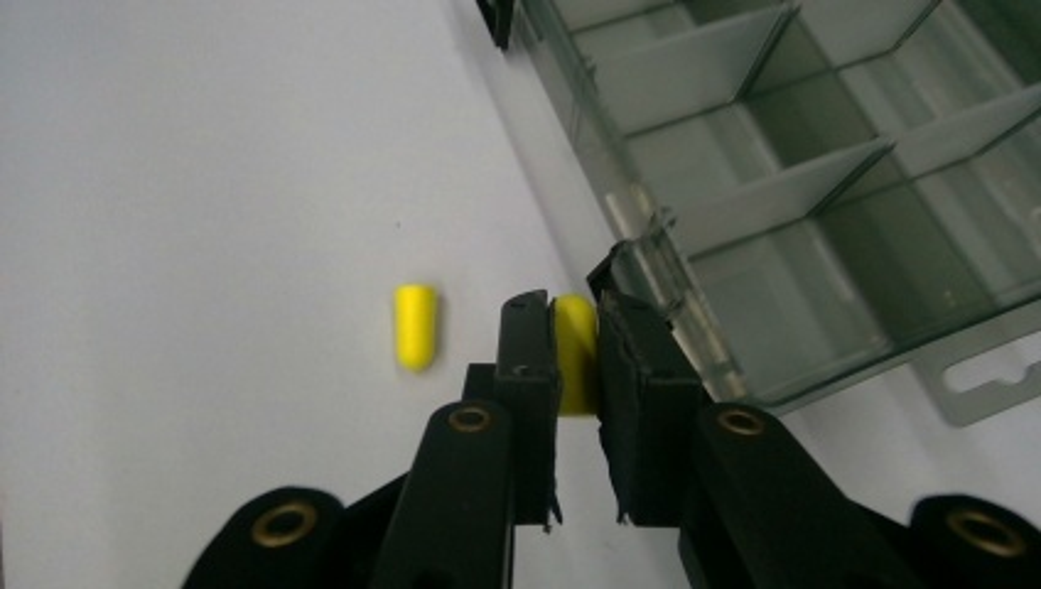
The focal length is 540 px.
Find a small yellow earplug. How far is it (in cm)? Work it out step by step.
Position in the image: (413, 295)
Endpoints: (416, 285), (416, 371)
Size in the image = 371 - 285 = 86 px
Real size ≈ 2.5 cm
Distance = focal length * real size / size in the image = 540 * 2.5 / 86 = 15.7 cm
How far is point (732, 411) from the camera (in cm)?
6.9
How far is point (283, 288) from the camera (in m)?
0.170
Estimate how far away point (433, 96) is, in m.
0.191
